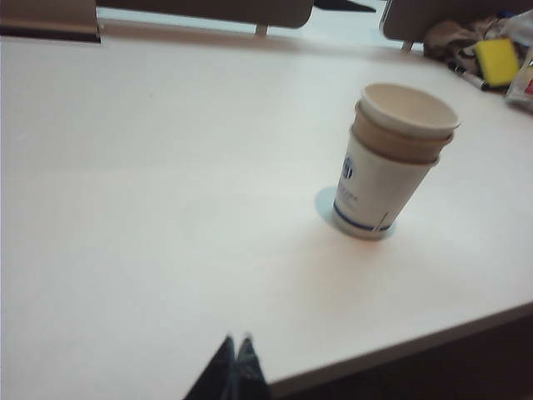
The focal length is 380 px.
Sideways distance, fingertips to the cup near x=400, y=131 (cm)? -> right by 9.4 cm
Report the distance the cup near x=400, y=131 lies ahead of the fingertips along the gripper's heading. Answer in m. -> 0.186 m
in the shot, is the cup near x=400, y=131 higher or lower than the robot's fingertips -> higher
